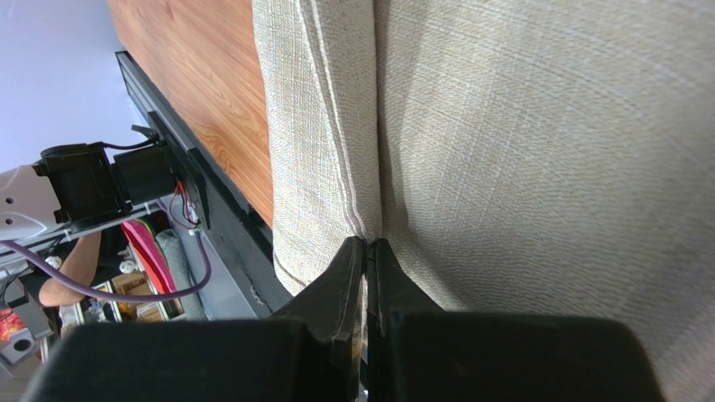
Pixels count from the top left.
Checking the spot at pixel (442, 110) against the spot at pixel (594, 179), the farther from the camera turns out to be the spot at pixel (442, 110).
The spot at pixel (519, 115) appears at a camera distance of 91 mm.
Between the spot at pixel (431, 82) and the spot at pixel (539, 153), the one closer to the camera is the spot at pixel (539, 153).
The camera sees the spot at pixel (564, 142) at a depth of 85 mm.
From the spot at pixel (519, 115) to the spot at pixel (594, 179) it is 21 mm.
